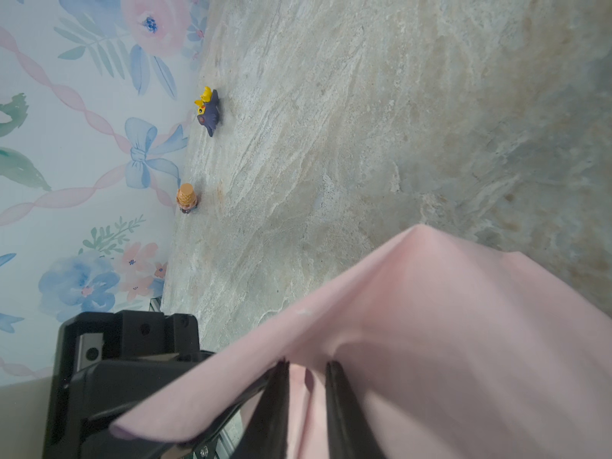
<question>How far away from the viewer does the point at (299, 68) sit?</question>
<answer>~0.323 m</answer>
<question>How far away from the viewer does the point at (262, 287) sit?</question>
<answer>~0.346 m</answer>
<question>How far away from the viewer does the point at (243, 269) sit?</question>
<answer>~0.383 m</answer>
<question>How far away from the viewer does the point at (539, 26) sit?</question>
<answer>~0.162 m</answer>
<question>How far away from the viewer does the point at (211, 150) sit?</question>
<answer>~0.485 m</answer>
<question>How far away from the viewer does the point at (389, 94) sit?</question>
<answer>~0.233 m</answer>
